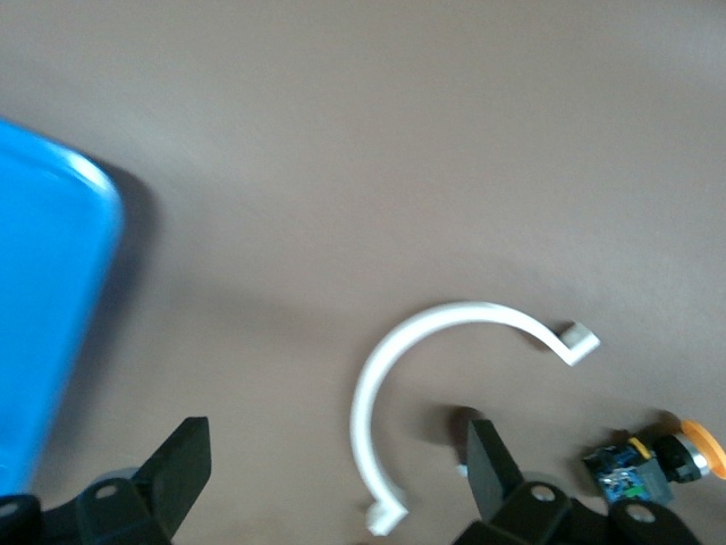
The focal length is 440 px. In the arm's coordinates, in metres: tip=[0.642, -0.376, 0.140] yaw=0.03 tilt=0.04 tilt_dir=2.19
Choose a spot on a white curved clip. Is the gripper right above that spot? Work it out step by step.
White curved clip: pixel (374, 385)
Spot straight below the gripper: (356, 355)
Error right in the picture ≈ 0.013 m
Error up in the picture ≈ -0.014 m
Picture right, in the arm's axes = (cos(yaw), sin(yaw)) = (cos(0.03), sin(0.03)) = (1.000, 0.030)
Picture up, in the arm's axes = (-sin(yaw), cos(yaw)) = (-0.030, 1.000)
Move = error right × picture right + error up × picture up = 0.013 × (1.000, 0.030) + (-0.014) × (-0.030, 1.000) = (0.013, -0.014) m
New position = tip + move = (0.642, -0.376) + (0.013, -0.014) = (0.655, -0.390) m
Length of the move = √(0.013² + (-0.014)²) = 0.019 m
Lined up (within 0.02 m)? 0.019 < 0.02, so yes
